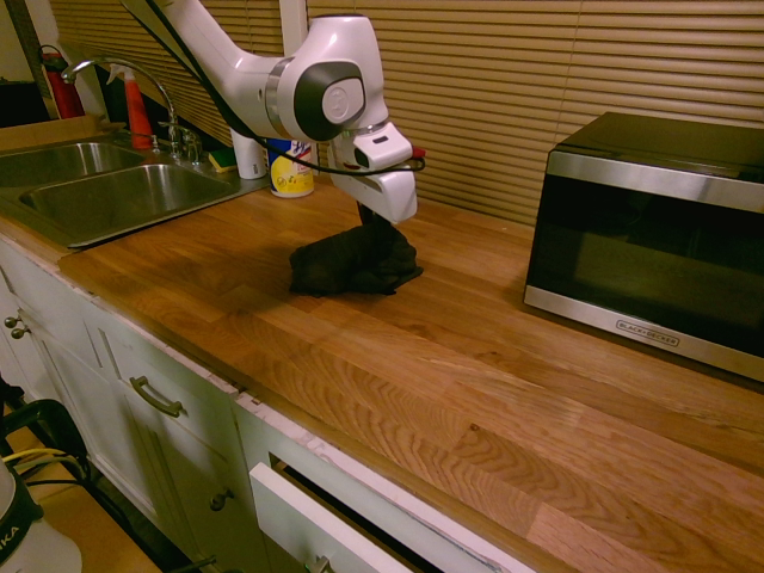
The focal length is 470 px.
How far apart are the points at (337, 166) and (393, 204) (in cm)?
17.0
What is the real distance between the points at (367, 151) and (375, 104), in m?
0.062
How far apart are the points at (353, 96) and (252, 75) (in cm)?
12.0
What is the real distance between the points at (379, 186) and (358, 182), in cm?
5.8
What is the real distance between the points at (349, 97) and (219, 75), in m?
0.154
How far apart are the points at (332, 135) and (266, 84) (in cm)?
9.0
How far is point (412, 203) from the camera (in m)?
0.628
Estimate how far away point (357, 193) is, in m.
0.707
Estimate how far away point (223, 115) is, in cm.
58.8
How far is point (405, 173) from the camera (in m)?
0.612
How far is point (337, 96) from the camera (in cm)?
52.8
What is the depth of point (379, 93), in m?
0.602
